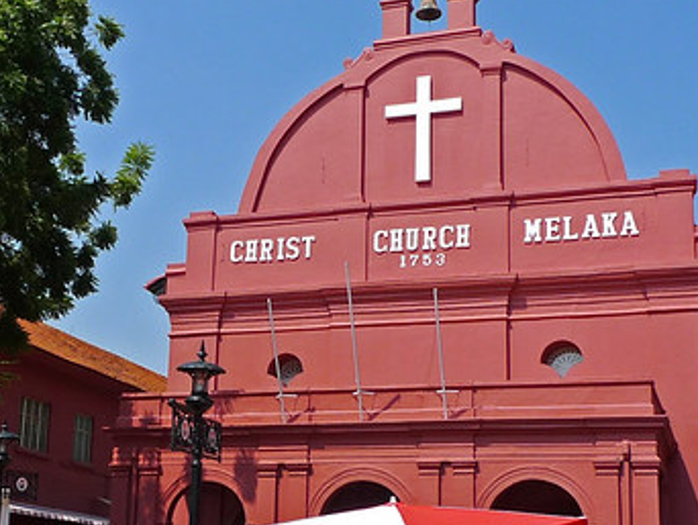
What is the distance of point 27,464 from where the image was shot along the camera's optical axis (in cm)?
2744

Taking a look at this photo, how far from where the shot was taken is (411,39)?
95.0 feet

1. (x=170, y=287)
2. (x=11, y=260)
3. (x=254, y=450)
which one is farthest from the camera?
(x=170, y=287)

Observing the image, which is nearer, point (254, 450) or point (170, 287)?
point (254, 450)

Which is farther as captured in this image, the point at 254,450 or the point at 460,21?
the point at 460,21

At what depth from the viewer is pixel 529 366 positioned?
2548 centimetres

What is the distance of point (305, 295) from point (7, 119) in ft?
34.3

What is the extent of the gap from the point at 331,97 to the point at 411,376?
7.50 metres

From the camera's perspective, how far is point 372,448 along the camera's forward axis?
23.5 metres

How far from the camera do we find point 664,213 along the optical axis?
25670 mm

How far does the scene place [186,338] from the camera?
91.2ft

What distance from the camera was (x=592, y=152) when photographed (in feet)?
88.3

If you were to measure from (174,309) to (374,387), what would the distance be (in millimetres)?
6178

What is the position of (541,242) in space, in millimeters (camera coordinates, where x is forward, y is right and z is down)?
(26115, 4237, -425)

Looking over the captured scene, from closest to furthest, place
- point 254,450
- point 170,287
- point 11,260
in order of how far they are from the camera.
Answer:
point 11,260 < point 254,450 < point 170,287

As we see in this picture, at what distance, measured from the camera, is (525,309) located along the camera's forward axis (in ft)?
84.8

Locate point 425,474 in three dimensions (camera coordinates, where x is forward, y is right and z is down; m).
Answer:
(22.91, 1.50, 4.20)

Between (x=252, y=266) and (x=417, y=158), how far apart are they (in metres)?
4.67

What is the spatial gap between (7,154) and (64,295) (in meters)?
3.47

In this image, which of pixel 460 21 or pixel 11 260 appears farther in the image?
pixel 460 21

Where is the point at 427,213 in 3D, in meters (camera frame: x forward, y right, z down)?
(27.07, 1.79, -1.10)

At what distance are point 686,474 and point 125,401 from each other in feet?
39.1

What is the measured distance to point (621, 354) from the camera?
25.1 m
